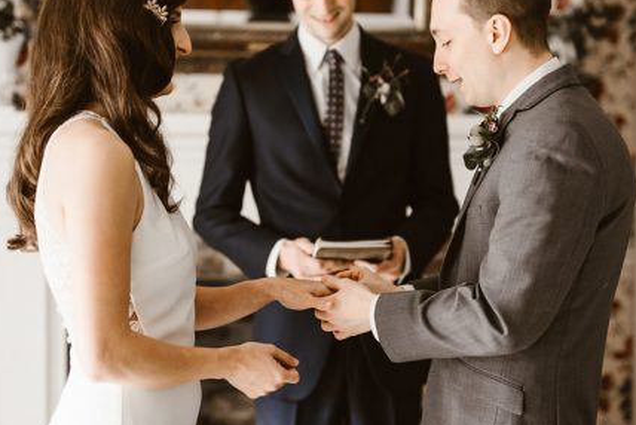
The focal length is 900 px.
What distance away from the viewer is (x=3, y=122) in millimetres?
3222

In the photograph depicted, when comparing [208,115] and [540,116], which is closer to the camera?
[540,116]

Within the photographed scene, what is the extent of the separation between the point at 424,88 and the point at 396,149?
193 millimetres

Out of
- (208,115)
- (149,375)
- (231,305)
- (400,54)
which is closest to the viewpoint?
(149,375)

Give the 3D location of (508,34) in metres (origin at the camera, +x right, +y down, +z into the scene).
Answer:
(0.34, -0.32, 1.60)

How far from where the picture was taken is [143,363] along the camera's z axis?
1398 millimetres

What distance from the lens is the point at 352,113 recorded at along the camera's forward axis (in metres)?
2.31

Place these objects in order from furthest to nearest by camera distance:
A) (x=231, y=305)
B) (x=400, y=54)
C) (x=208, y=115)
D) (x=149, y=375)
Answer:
1. (x=208, y=115)
2. (x=400, y=54)
3. (x=231, y=305)
4. (x=149, y=375)

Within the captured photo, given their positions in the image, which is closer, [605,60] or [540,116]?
[540,116]

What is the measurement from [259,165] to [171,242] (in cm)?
80

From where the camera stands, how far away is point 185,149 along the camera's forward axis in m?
3.43

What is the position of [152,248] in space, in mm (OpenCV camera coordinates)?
(-270, 59, 1476)

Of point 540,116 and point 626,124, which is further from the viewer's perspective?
point 626,124

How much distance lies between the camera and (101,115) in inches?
57.8

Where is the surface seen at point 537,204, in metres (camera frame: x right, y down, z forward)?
(0.35, -0.01, 1.44)

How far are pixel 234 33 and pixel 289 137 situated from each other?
141 cm

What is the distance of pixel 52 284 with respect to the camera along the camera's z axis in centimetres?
149

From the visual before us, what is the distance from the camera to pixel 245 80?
230 cm

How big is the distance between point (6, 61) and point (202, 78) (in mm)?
733

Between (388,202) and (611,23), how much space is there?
198cm

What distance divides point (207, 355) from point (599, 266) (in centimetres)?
68

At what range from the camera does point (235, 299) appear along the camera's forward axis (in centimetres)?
191

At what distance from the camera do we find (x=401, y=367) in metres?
2.16
